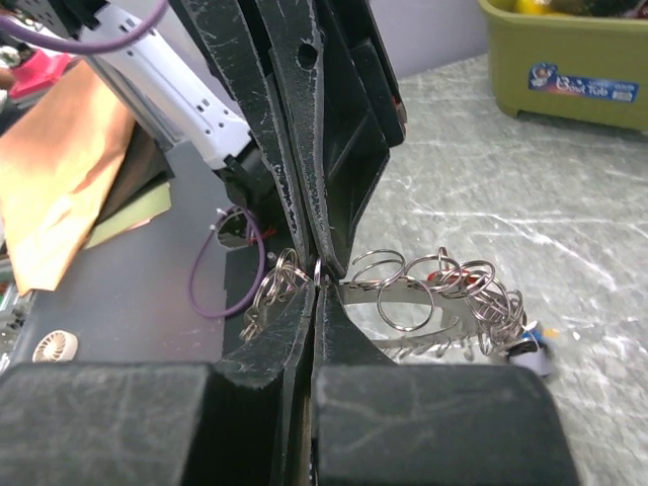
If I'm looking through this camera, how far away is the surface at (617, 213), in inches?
approximately 18.4 inches
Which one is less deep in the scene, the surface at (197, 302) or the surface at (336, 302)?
the surface at (336, 302)
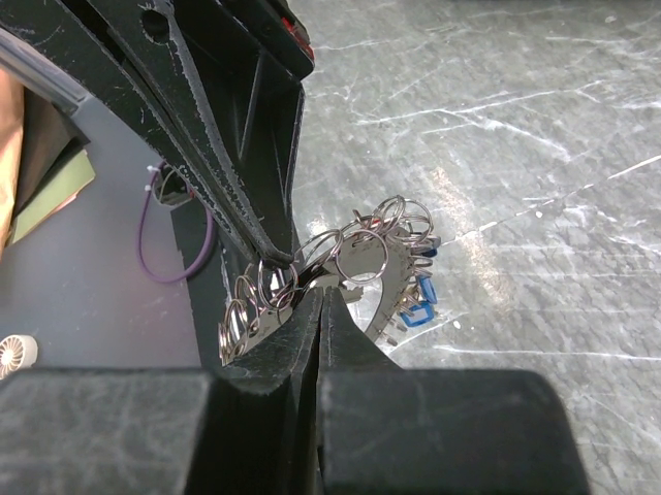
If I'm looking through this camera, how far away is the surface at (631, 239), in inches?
approximately 15.1 inches
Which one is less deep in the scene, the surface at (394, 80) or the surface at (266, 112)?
the surface at (266, 112)
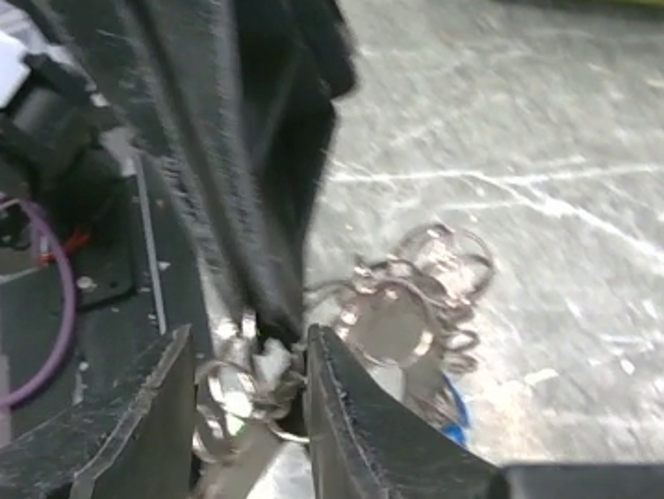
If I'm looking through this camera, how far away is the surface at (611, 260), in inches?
approximately 19.7 inches
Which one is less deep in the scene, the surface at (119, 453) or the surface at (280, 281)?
the surface at (119, 453)
